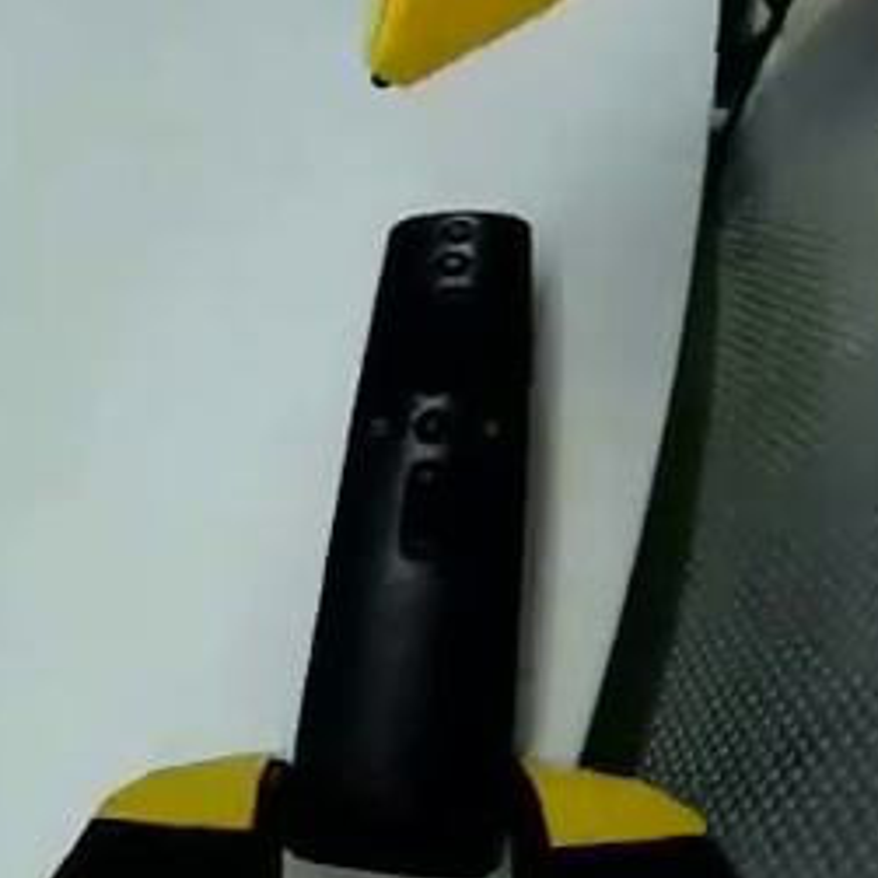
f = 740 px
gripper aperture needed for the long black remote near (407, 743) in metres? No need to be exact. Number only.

0.03

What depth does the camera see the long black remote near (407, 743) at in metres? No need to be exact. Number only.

0.11

